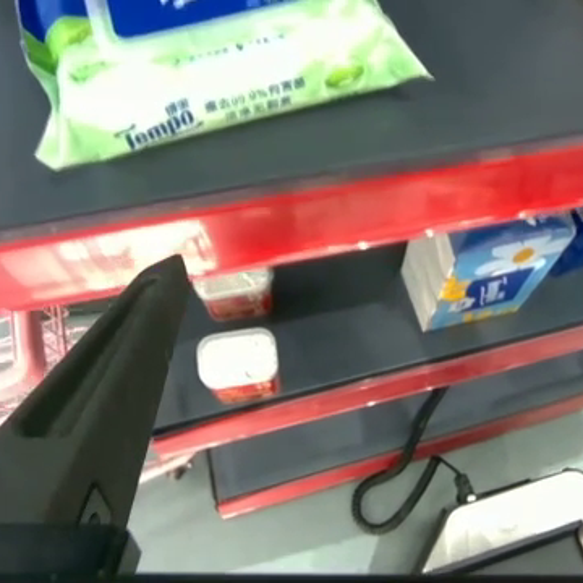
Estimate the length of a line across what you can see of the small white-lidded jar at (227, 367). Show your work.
Actual size ≈ 8.7 cm
Opposite edges: (198, 373), (277, 359)
Size in the image = √((277 - 198)² + (373 - 359)²) = 80 px
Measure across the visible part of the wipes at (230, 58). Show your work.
Actual size ≈ 18.2 cm
Opposite edges: (41, 84), (401, 36)
Size in the image = √((401 - 41)² + (84 - 36)²) = 363 px
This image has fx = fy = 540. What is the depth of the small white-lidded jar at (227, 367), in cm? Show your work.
Depth = focal length × actual size / size in the image = 540 × 8.7 / 80 = 58.7 cm
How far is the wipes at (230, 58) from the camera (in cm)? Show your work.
Depth = focal length × actual size / size in the image = 540 × 18.2 / 363 = 27.1 cm
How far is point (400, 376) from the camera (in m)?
0.68
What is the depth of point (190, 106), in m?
0.26
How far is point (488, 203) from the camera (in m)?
0.31
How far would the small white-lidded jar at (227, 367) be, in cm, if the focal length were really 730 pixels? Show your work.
Depth = focal length × actual size / size in the image = 730 × 8.7 / 80 = 79.4 cm
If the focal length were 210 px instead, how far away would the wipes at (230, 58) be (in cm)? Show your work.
Depth = focal length × actual size / size in the image = 210 × 18.2 / 363 = 10.5 cm
